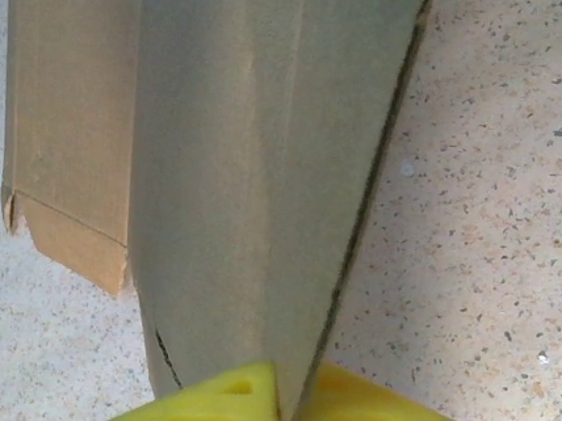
need distance pixel (0, 114) to pixel (508, 379)
(in m) Just the number.
0.464

Depth to pixel (466, 7), please. (in m) Just the number.
0.272

Tell me if pixel (418, 167) is farther away than pixel (508, 379). Write 1 for yes and 0 for no.
1

What depth would a depth sensor at the camera report for pixel (468, 201), in m? Just the number.
0.253

what is distance between pixel (365, 75) and pixel (468, 201)
(in m) Just the number.
0.203

If I drew a straight line from pixel (418, 167) to pixel (414, 295), how long would it be, in m? Just the number.
0.067

Pixel (414, 295): more than 0.4 m from the lens or not? Write 1 for yes and 0 for no.
0

What's the camera depth reading for pixel (0, 114), in m? Just the number.
0.467

